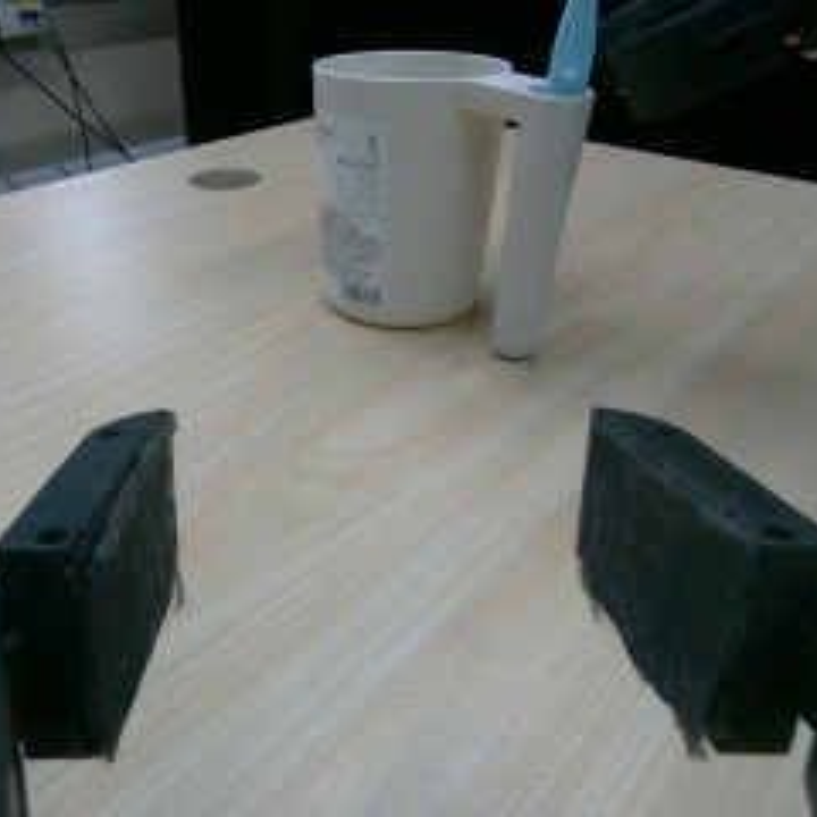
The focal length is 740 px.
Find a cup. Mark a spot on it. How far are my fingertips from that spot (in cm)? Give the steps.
Where the fingertips would meet: at (386, 458), depth ≈ 11.4 cm
Cup: at (417, 110), depth ≈ 25.3 cm
Forward = object depth - fingertip depth = 25.3 - 11.4 = 13.9 cm
Right of the fingertips ≈ 2.2 cm
Down from the fingertips ≈ -11.0 cm
Total distance = √(forward² + right² + down²) = √(13.9² + 2.2² + (-11.0)²) = 17.9 cm
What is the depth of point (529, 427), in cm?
25.0
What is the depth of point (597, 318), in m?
0.319
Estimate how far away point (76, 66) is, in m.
1.464
